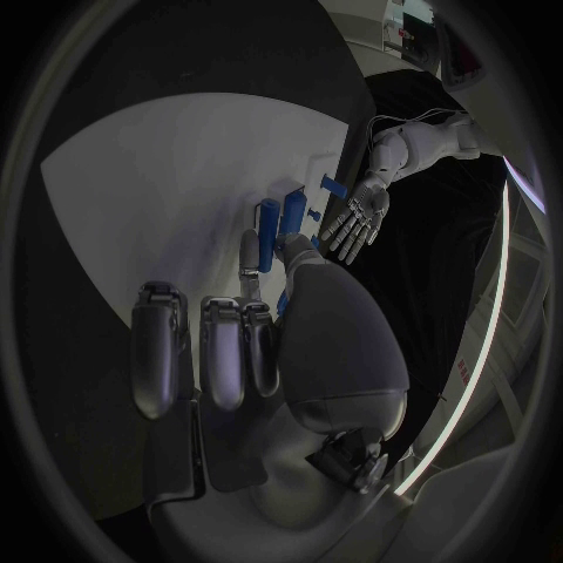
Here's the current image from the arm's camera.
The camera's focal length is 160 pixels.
<question>What distance separates point column 208, row 146 from the camera? A rough figure will do. Use a full sentence.</question>
<answer>Point column 208, row 146 appears at a camera distance of 0.08 m.</answer>
<question>Between point column 191, row 253 and point column 232, row 116, which is further from where the shot was taken? Use a full sentence.</question>
<answer>Looking at point column 232, row 116 and point column 191, row 253, the one further back is point column 191, row 253.</answer>
<question>How far off is point column 280, row 102 from whoever took this picture? A rough figure will do. Use a full sentence.</question>
<answer>The distance from the camera to point column 280, row 102 comes out to 0.11 m.</answer>
<question>between point column 278, row 142 and point column 183, row 123 which is further from camera
Use a full sentence.</question>
<answer>Of point column 278, row 142 and point column 183, row 123, the one farther from the camera is point column 278, row 142.</answer>
<question>So how far away from us is point column 183, row 134 in this picture? A rough figure will do. Use a full sentence.</question>
<answer>The distance between the lens and point column 183, row 134 is 0.06 m.</answer>
<question>Any idea how far point column 278, row 142 is from point column 280, row 102? A rough figure will do. Use a full sentence.</question>
<answer>In the real scene, point column 278, row 142 and point column 280, row 102 are separated by 0.03 m, point to point.</answer>
